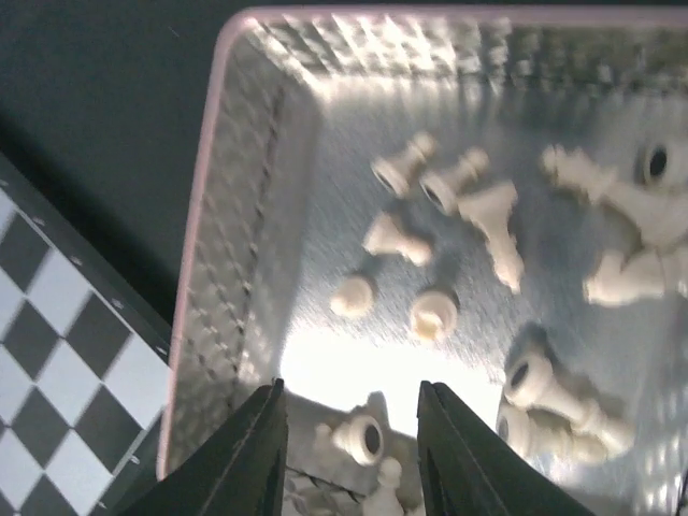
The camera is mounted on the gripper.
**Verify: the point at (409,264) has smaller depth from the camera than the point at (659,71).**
No

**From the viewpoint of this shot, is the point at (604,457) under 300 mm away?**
Yes

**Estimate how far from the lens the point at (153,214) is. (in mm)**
206 mm

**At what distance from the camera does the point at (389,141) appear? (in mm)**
168 mm

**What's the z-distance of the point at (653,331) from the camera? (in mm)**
142 mm

